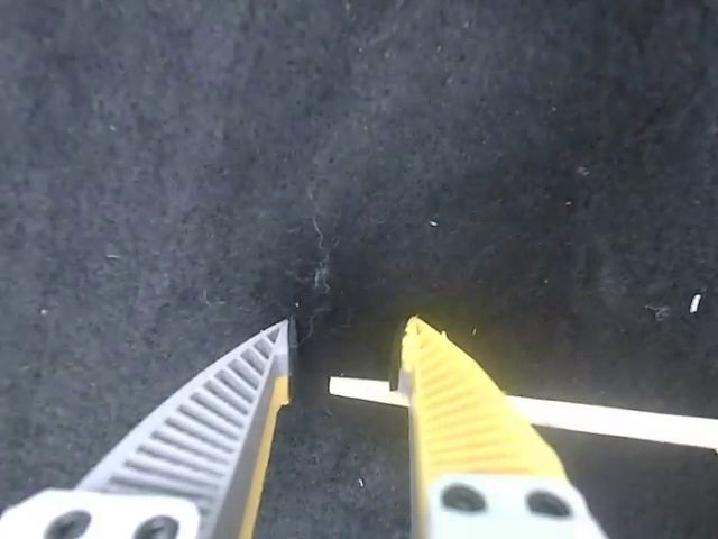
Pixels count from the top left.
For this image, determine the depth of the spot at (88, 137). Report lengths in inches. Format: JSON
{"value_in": 3.5}
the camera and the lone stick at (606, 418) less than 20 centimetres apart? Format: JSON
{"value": true}
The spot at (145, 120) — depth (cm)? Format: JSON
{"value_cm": 8.7}
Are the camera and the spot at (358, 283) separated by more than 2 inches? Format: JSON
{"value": true}
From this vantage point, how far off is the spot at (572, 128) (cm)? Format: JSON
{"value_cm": 9.0}
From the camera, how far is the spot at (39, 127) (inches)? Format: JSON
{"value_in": 3.4}
